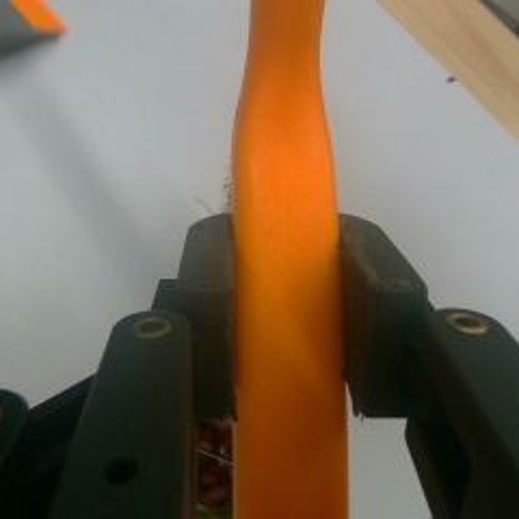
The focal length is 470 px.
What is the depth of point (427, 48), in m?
0.316
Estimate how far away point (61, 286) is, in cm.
19.9
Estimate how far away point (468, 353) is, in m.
0.066
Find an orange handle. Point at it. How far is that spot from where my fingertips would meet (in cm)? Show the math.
Where the fingertips would meet: pixel (282, 286), depth ≈ 11.2 cm
Orange handle: pixel (288, 437), depth ≈ 8.4 cm
Forward = object depth - fingertip depth = 8.4 - 11.2 = -2.8 cm
Right of the fingertips ≈ -0.1 cm
Down from the fingertips ≈ 2.5 cm
Distance = √(forward² + right² + down²) = √((-2.8)² + (-0.1)² + 2.5²) = 3.8 cm
